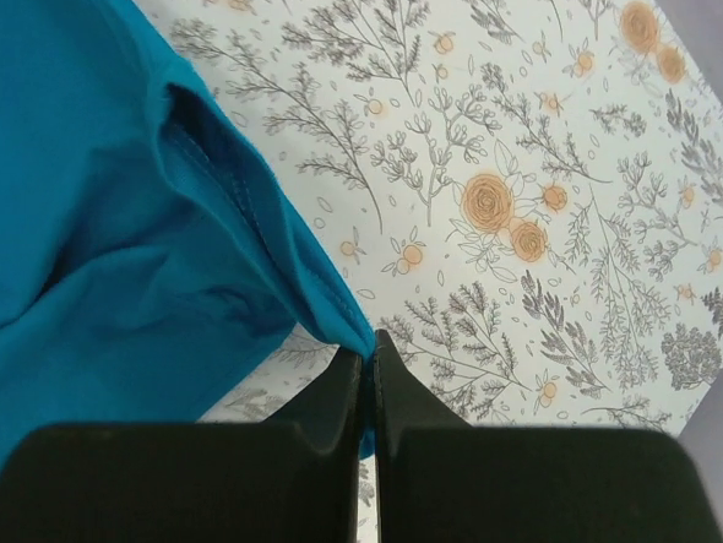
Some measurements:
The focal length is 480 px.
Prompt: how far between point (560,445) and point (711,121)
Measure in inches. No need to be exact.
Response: 19

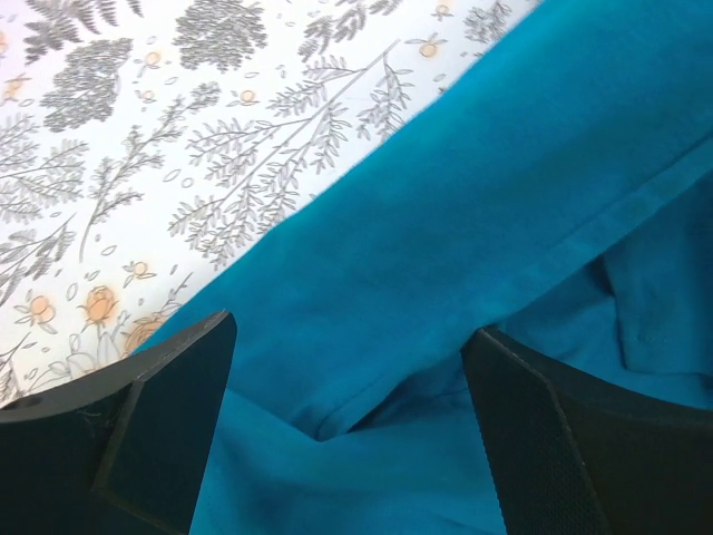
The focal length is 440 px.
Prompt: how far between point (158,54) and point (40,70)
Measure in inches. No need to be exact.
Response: 3

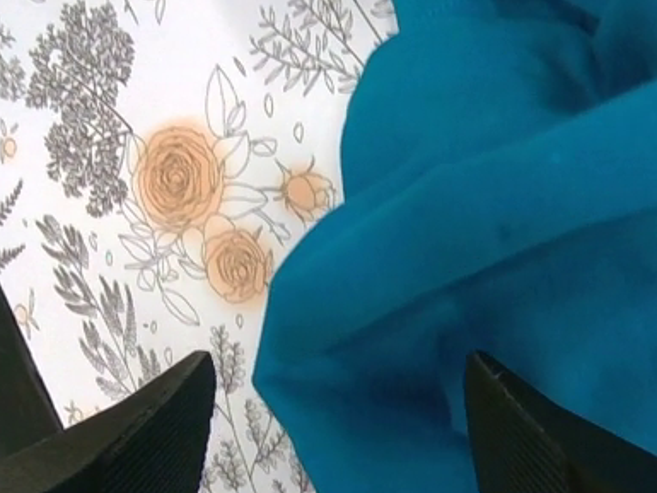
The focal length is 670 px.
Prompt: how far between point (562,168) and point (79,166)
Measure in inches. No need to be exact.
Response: 9

